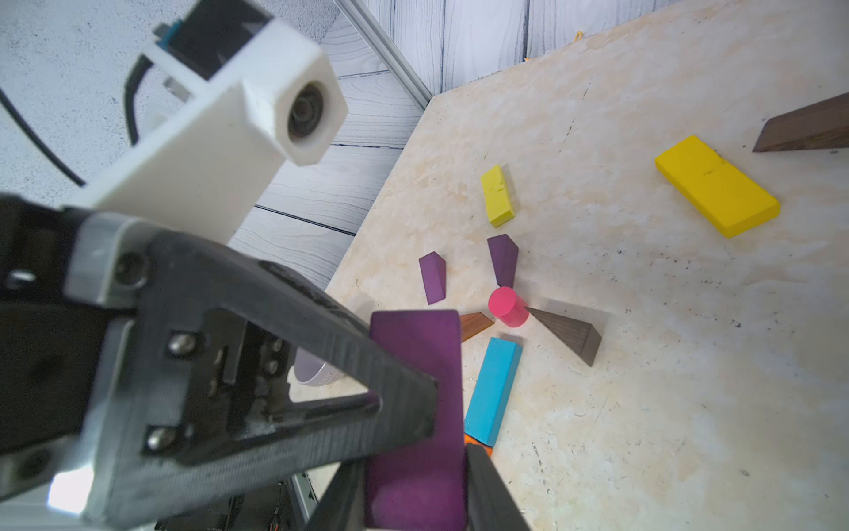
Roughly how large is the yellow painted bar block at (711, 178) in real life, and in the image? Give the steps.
Physical size ≈ 8.6 cm
Endpoints: (677, 144), (757, 225)
Apparent size = √((757 - 677)² + (225 - 144)²) = 114 px
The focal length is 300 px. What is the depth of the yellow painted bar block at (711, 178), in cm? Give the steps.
Distance = focal length × physical size / apparent size = 300 × 8.6 / 114 = 22.6 cm
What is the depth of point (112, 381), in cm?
6.2
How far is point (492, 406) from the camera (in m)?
0.270
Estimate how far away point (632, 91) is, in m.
0.325
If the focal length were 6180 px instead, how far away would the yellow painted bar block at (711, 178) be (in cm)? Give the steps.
Distance = focal length × physical size / apparent size = 6180 × 8.6 / 114 = 466.2 cm
